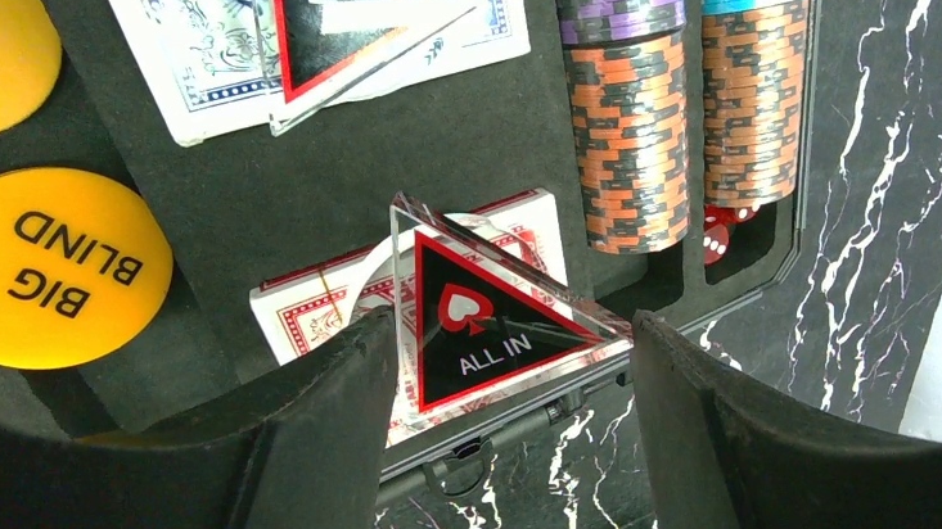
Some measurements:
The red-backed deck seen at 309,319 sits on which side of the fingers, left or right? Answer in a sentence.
The red-backed deck seen at 309,319 is positioned to the gripper's left.
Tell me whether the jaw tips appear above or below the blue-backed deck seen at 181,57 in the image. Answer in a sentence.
In the image, the jaw tips are below the blue-backed deck seen at 181,57.
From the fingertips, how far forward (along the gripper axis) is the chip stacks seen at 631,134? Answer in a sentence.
Measured along the approach axis, the fingertips are short of the chip stacks seen at 631,134 by 5.0 cm.
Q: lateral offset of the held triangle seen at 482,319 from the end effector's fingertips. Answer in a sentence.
I need to move sideways to line up with the held triangle seen at 482,319, and the move is 0.8 cm to the left.
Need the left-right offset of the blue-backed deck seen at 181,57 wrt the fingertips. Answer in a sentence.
The side-to-side move that centers the gripper on the blue-backed deck seen at 181,57 is 7.0 cm to the left.
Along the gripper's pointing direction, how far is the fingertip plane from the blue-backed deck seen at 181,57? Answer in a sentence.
Along the tool axis, the blue-backed deck seen at 181,57 sits beyond the tool tip by 2.5 cm.
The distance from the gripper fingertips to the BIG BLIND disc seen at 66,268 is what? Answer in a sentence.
The BIG BLIND disc seen at 66,268 lies roughly 11.0 cm from the fingertips.
